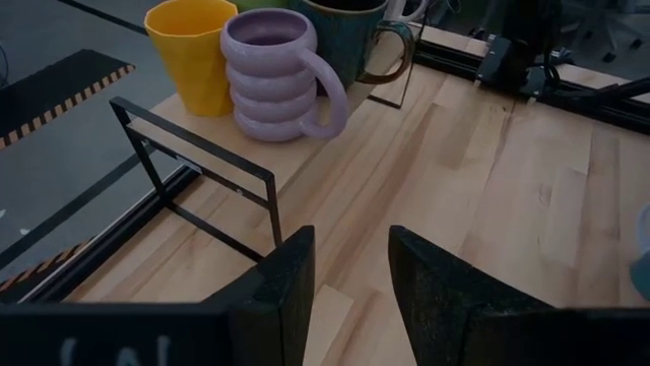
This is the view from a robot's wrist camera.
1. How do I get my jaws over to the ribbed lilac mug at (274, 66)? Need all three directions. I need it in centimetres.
5.4 centimetres to the left / 5.6 centimetres up / 19.4 centimetres forward
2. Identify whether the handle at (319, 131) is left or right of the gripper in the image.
left
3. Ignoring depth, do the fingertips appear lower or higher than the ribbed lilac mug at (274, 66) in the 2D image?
lower
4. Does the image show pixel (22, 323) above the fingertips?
no
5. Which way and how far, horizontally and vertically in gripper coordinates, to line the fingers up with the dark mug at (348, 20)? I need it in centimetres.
0.9 centimetres to the right / 9.7 centimetres up
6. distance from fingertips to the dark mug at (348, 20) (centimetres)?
26.6 centimetres
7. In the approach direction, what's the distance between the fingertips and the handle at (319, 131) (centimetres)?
21.7 centimetres
